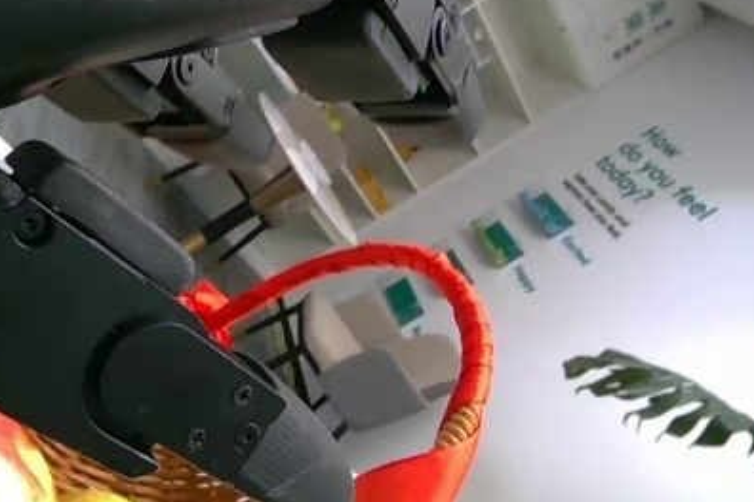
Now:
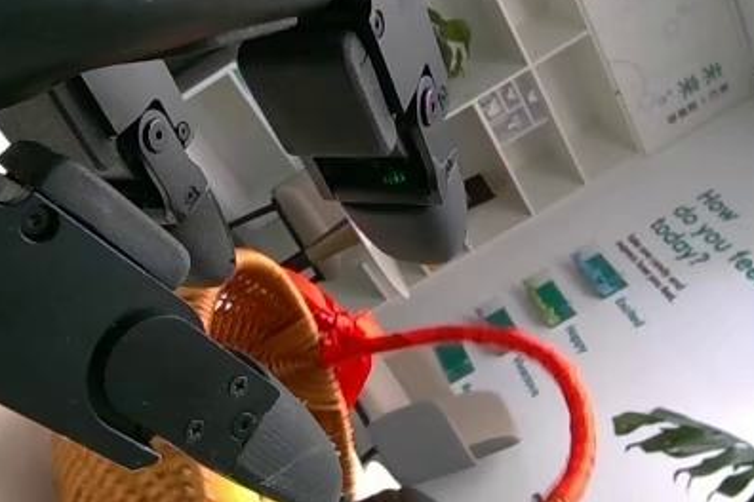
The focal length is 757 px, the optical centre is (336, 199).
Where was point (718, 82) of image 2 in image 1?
[662, 18]
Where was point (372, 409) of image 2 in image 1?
[322, 358]
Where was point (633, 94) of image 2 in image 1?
[578, 30]
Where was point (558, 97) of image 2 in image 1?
[504, 35]
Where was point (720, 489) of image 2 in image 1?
[669, 430]
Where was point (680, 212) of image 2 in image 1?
[625, 149]
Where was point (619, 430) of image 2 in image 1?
[570, 374]
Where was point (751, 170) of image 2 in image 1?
[694, 106]
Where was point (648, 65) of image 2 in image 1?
[593, 1]
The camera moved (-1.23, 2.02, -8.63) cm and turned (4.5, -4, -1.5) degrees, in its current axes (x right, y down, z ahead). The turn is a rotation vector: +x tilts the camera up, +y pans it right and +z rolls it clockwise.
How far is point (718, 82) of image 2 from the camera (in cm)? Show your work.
In image 1: (662, 18)
Lens distortion: small
Without the rotation = (662, 18) rotated by (-4.5, 4, 1.5) degrees = (725, 84)
Shift in x = 725 - 718 = 7 px, too small to triangulate
Depth ≈ 398.1 cm
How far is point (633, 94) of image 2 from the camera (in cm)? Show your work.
In image 1: (578, 30)
Lens distortion: small
Without the rotation = (578, 30) rotated by (-4.5, 4, 1.5) degrees = (637, 95)
Shift in x = 637 - 633 = 4 px, too small to triangulate
Depth ≈ 392.2 cm
